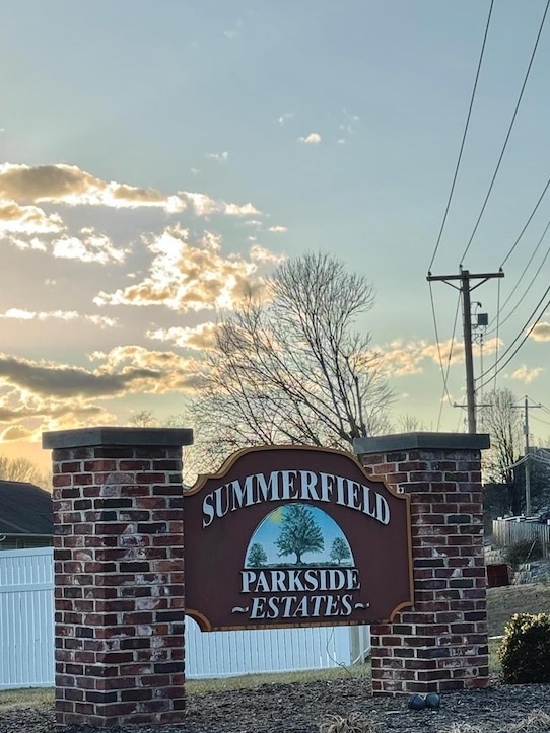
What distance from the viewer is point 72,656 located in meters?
8.19

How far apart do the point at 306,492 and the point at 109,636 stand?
6.74 feet

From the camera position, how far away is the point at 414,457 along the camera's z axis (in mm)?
9567

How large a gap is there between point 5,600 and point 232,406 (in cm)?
1815

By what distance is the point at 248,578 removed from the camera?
8.76m

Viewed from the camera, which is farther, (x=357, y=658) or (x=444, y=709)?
(x=357, y=658)

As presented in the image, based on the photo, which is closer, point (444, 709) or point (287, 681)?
point (444, 709)

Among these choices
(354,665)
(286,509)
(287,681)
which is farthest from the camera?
(354,665)

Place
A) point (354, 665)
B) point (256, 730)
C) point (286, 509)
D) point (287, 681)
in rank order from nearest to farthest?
point (256, 730) < point (286, 509) < point (287, 681) < point (354, 665)

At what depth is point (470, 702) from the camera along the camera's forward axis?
862 cm

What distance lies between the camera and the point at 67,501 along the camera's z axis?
832 cm

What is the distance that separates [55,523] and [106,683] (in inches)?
51.9

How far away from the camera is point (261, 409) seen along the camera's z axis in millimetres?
32658

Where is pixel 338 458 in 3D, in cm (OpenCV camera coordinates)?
(54, 78, 927)

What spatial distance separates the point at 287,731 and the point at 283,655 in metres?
7.72

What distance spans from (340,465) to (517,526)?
41789mm

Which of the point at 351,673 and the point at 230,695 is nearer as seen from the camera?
the point at 230,695

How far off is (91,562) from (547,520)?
161 ft

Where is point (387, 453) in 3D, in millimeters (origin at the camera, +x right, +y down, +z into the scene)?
(1003, 782, 9795)

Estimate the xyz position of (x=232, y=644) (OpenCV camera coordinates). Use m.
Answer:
(-0.58, 3.80, 14.97)

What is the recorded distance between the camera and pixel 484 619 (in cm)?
960

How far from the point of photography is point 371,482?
9413 millimetres

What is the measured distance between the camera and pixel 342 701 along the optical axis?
29.9 feet
